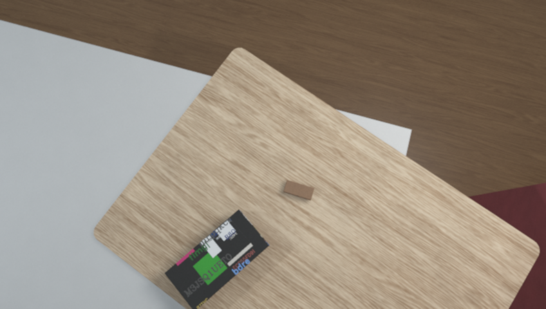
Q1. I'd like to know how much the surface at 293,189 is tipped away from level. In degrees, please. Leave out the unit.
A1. 0

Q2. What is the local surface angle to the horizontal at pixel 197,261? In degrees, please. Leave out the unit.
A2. 0

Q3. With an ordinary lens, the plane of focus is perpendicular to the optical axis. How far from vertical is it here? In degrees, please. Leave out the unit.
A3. 79

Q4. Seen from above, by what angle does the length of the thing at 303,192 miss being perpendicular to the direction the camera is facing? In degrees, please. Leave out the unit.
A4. 17

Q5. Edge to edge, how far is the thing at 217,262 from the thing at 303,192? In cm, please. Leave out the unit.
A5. 7.9

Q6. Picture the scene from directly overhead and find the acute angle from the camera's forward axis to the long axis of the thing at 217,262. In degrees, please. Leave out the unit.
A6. 52

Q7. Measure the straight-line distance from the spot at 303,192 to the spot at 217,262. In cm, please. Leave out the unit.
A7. 18.8

